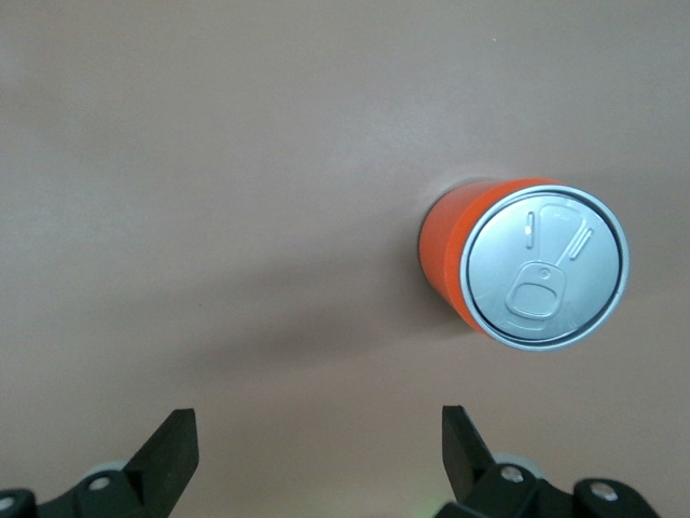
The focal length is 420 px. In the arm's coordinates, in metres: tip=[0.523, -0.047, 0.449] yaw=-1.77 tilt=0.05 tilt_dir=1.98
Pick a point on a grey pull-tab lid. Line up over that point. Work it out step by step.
Grey pull-tab lid: pixel (544, 267)
Spot straight below the gripper: (351, 256)
Offset right in the image ≈ 0.195 m
Offset up in the image ≈ 0.016 m (as if seen from straight overhead; perspective puts the point's pixel below the landing spot)
Image right, in the arm's axes = (cos(yaw), sin(yaw)) = (cos(-1.77), sin(-1.77)) = (-0.198, -0.980)
Image up, in the arm's axes = (-sin(yaw), cos(yaw)) = (0.980, -0.198)
Move = offset right × image right + offset up × image up = 0.195 × (-0.198, -0.980) + 0.016 × (0.980, -0.198) = (-0.023, -0.194) m
Goal = tip + move = (0.523, -0.047) + (-0.023, -0.194) = (0.500, -0.241) m
Length of the move = √((-0.023)² + (-0.194)²) = 0.195 m
Lined up before the move (within 0.02 m)? 0.195 ≥ 0.02, so no
